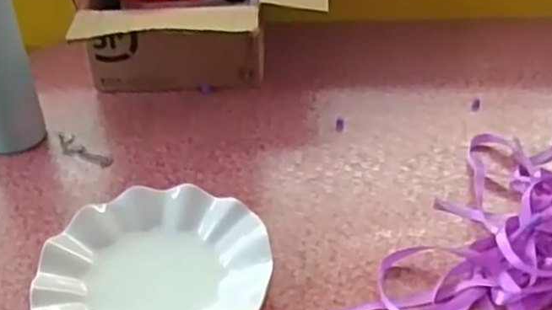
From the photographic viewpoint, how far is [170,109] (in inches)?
28.91

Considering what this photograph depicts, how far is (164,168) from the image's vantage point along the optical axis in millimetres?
653

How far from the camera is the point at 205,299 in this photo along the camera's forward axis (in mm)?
517

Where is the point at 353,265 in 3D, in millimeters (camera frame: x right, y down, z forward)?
(62, 91, 552)

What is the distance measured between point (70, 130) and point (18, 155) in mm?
62

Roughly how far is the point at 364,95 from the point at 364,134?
0.073m

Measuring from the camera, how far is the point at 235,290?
0.518 meters

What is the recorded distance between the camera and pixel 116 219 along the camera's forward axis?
574 mm

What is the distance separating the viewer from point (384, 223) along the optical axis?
59.2cm

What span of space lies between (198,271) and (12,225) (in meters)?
0.184

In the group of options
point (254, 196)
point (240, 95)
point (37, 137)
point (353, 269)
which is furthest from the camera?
point (240, 95)

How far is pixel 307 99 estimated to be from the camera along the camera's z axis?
748mm

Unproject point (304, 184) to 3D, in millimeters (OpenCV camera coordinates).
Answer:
(26, 28, 632)

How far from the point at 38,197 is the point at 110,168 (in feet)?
0.247

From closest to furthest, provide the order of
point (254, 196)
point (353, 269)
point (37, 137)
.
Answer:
point (353, 269), point (254, 196), point (37, 137)

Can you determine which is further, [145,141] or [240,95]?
[240,95]

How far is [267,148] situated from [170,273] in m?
0.186

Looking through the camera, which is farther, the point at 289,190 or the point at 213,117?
the point at 213,117

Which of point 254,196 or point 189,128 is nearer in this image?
point 254,196

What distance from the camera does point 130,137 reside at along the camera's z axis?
0.691 meters

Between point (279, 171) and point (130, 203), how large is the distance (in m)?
0.149

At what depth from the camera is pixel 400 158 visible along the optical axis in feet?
2.159

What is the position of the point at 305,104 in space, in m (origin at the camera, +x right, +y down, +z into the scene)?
(0.031, -0.055, 0.740)
